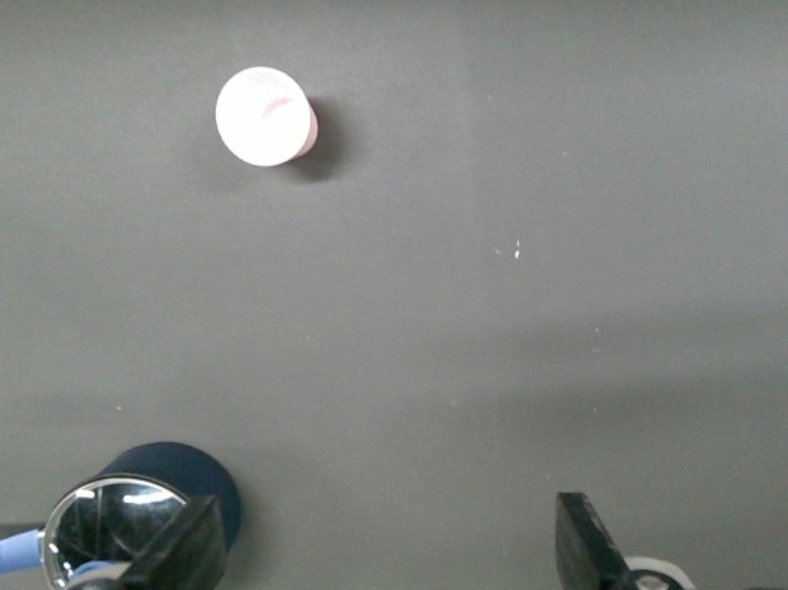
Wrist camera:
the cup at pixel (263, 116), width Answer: 3.0 inches
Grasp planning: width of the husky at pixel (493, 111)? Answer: I can't spot any husky.
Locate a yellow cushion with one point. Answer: I can't see the yellow cushion here.
